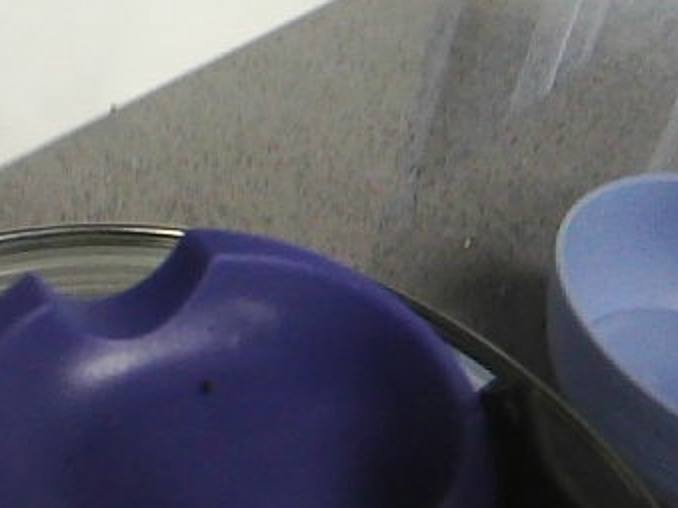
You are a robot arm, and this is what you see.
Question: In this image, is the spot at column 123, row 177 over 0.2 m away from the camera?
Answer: Yes.

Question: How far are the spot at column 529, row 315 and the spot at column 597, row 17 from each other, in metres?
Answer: 0.317 m.

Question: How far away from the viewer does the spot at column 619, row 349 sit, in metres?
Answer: 0.412 m.

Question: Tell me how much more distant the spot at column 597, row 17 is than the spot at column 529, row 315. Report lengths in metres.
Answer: 0.240 m.

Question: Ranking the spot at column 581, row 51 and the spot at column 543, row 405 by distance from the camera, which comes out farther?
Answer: The spot at column 581, row 51.

